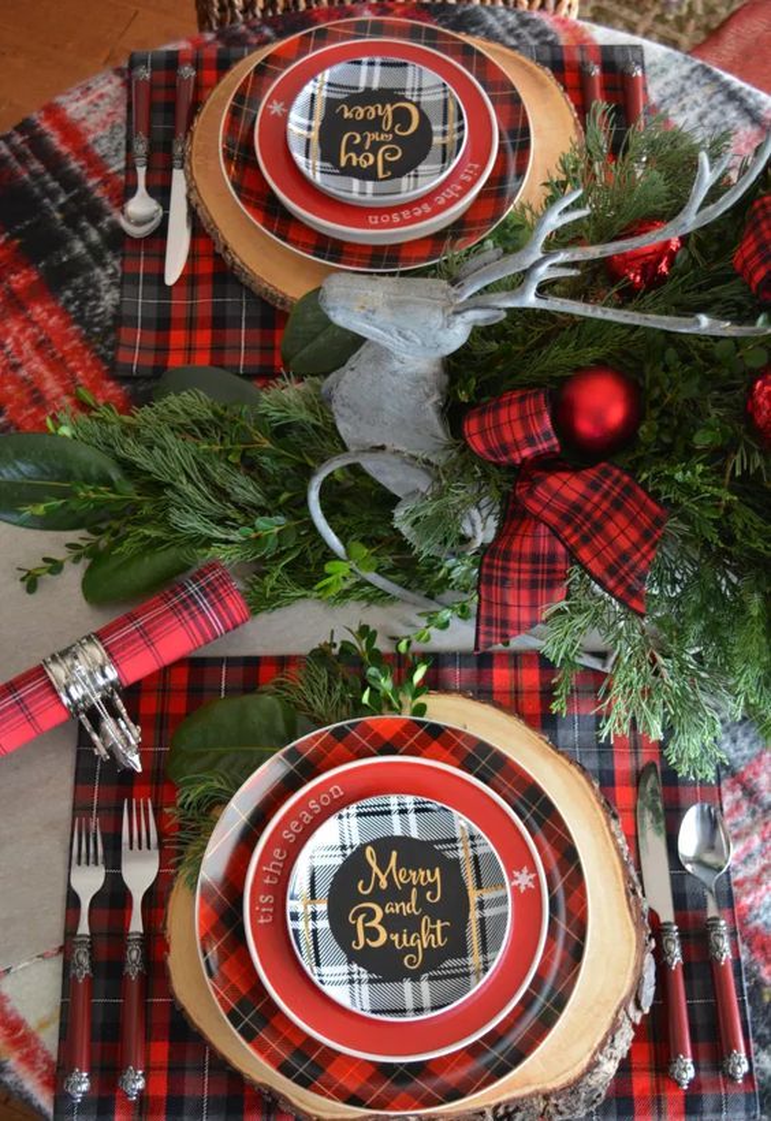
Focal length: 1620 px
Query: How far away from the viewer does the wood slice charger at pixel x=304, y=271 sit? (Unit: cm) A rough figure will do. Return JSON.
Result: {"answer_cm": 125}
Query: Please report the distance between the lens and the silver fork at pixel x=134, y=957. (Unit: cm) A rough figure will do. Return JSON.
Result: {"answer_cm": 112}
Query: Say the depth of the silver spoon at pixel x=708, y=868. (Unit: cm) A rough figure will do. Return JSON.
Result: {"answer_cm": 114}
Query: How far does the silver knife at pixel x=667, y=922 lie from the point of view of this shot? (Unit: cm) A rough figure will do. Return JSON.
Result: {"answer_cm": 113}
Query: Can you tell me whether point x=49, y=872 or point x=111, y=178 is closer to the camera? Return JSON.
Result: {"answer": "point x=49, y=872"}
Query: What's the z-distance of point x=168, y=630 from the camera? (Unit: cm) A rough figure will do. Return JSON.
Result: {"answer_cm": 116}
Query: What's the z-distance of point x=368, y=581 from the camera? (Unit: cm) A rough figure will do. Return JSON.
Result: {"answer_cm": 121}
